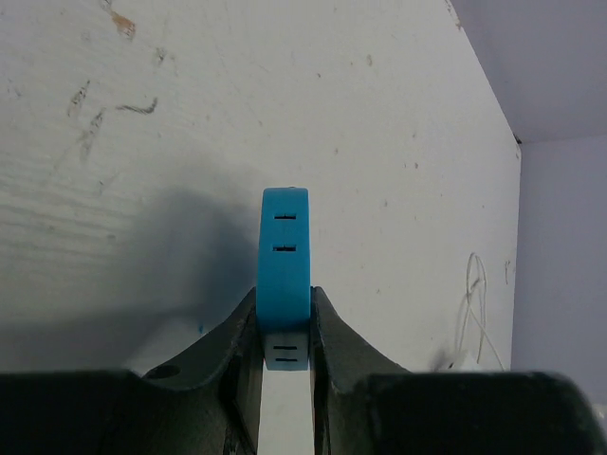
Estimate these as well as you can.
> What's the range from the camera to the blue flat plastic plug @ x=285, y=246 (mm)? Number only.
122
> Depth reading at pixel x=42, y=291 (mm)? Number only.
110
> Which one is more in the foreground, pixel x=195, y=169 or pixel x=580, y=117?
pixel x=195, y=169
